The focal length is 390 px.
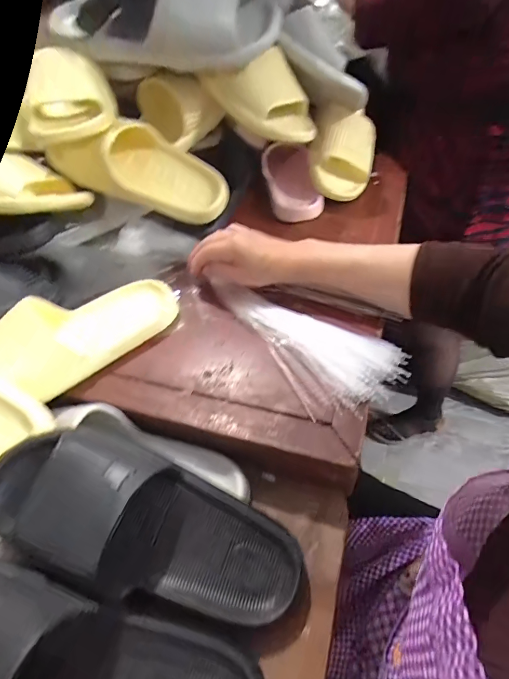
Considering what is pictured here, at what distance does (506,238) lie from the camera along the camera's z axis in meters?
0.745

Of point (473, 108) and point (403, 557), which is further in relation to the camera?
point (473, 108)

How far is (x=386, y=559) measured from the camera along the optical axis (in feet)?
1.668

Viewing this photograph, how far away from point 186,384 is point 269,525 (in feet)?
0.534

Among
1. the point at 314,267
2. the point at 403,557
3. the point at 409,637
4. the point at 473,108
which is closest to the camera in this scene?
the point at 409,637

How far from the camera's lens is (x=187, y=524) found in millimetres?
329

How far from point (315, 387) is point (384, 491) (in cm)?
35.2

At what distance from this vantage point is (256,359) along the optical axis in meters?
0.417

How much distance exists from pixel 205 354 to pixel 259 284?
0.107 metres

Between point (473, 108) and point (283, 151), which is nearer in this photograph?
point (283, 151)

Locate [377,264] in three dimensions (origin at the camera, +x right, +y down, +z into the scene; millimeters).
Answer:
(132, -80, 420)

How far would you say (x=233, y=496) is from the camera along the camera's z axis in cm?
35.3

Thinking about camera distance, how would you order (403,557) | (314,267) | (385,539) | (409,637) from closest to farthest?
(409,637)
(314,267)
(403,557)
(385,539)

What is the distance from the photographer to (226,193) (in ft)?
1.707

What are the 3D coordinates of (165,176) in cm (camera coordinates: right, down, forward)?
(-11.5, -21.1, 50.7)

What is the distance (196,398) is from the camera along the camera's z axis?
0.405 meters

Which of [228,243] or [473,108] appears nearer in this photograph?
[228,243]

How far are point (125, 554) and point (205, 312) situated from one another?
0.894 feet

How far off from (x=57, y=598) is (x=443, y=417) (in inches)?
49.02

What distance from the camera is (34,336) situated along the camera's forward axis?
388 millimetres

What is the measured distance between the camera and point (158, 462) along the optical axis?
1.138 ft

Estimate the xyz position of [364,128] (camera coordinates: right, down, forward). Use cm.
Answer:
(16.8, -32.3, 60.1)

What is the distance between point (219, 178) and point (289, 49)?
20.6 cm
